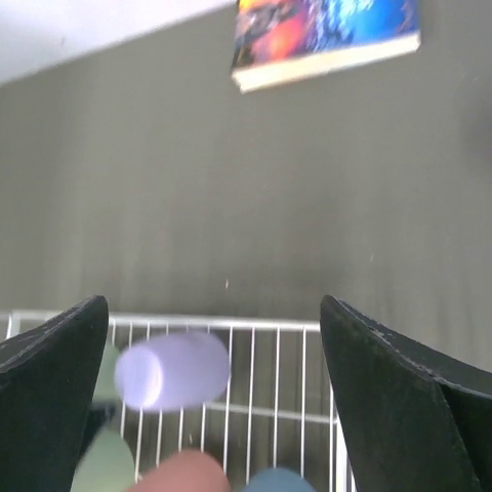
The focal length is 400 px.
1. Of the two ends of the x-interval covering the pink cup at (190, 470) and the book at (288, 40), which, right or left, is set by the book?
right
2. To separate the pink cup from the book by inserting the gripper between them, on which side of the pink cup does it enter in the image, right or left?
right
